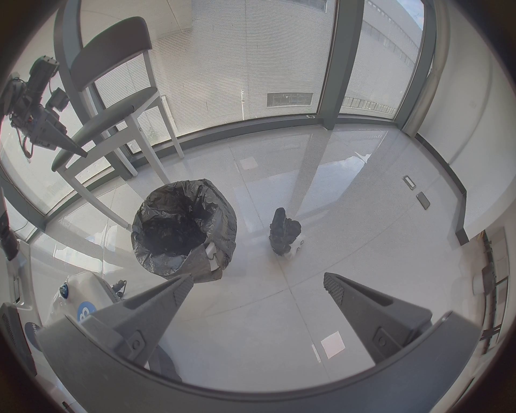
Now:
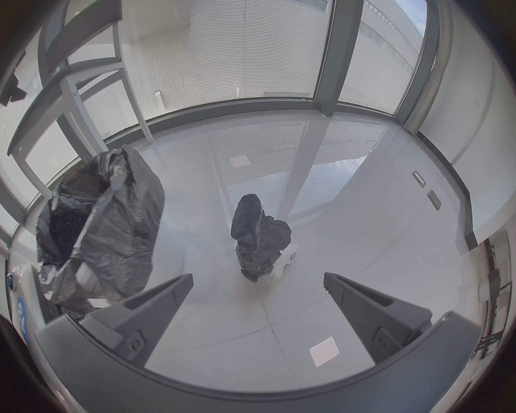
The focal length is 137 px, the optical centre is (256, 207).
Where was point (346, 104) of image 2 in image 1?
[347, 115]
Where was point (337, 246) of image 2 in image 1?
[330, 236]
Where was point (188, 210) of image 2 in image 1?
hidden
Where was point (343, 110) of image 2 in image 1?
[343, 122]
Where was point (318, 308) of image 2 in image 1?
[318, 273]
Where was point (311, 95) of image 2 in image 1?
[315, 110]
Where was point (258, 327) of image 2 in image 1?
[283, 284]
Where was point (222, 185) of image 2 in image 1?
[253, 197]
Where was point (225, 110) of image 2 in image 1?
[244, 130]
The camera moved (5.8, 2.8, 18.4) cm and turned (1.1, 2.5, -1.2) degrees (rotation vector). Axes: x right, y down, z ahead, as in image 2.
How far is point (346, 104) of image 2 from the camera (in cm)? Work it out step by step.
Same point in image 1: (347, 115)
Lens distortion: too large to triangulate
Depth by eye ≈ 83.2 cm
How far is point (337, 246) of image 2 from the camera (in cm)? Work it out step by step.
Same point in image 1: (330, 236)
Lens distortion: too large to triangulate
Depth by eye ≈ 29.4 cm
